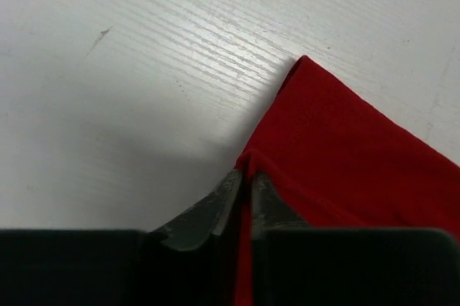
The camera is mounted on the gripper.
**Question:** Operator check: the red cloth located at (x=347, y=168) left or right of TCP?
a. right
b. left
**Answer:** a

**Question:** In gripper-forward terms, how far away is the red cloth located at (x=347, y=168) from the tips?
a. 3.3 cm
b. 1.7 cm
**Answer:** a

